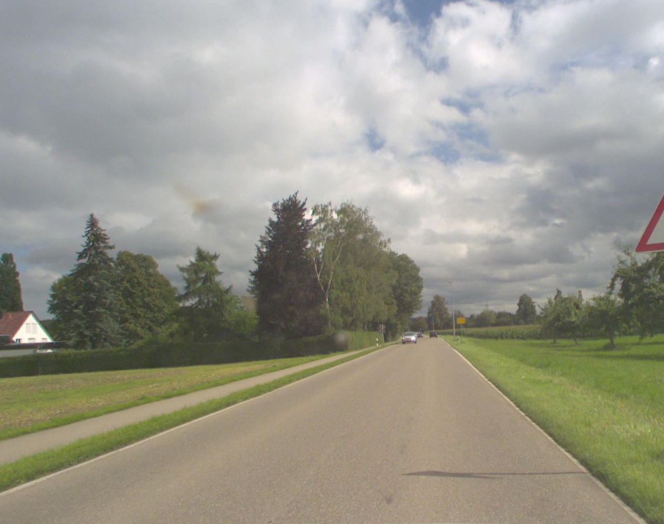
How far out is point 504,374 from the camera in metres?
14.9

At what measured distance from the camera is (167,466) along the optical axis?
6345 millimetres

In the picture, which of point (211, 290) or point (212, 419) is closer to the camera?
point (212, 419)

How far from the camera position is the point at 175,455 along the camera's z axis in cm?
701

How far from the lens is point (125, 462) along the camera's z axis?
6.86m

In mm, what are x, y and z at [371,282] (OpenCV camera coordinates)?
(6222, 3057, 78252)

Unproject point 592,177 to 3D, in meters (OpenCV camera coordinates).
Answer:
(2.80, -0.91, 5.32)

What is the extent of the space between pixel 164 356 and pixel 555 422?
67.7 meters

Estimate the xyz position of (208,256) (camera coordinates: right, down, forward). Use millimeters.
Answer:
(-16610, -352, 77700)

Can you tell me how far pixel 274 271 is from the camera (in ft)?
216

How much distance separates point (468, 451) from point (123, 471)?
4.08 metres

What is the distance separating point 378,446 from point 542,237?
3.33 m

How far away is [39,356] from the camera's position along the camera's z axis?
248 feet

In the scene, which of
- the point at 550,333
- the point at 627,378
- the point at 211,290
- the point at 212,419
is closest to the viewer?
the point at 212,419

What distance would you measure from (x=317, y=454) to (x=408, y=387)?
751cm

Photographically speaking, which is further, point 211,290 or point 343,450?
point 211,290

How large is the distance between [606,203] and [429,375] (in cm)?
1224

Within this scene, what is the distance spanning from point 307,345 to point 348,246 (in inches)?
697

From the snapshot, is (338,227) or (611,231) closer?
(611,231)

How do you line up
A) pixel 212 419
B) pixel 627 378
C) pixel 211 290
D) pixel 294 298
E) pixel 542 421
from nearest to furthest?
pixel 542 421
pixel 212 419
pixel 627 378
pixel 294 298
pixel 211 290

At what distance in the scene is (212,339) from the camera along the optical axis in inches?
2870

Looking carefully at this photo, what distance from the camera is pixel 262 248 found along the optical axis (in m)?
69.1

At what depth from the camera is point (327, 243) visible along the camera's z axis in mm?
66235
